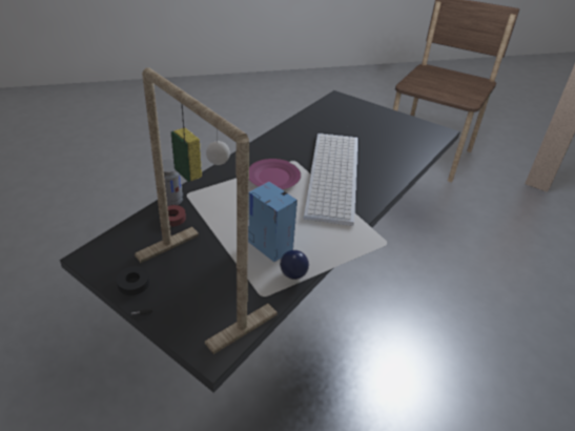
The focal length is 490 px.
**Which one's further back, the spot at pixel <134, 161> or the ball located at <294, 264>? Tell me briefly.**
The spot at pixel <134, 161> is deeper.

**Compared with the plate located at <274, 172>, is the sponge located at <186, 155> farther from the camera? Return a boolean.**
False

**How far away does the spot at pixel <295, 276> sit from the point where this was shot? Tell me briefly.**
Its depth is about 110 centimetres.

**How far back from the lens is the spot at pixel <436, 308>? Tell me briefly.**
I'd estimate 209 centimetres.

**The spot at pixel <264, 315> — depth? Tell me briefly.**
Maybe 104 centimetres.

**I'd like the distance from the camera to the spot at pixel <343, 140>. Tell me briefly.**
Roughly 160 centimetres from the viewpoint.

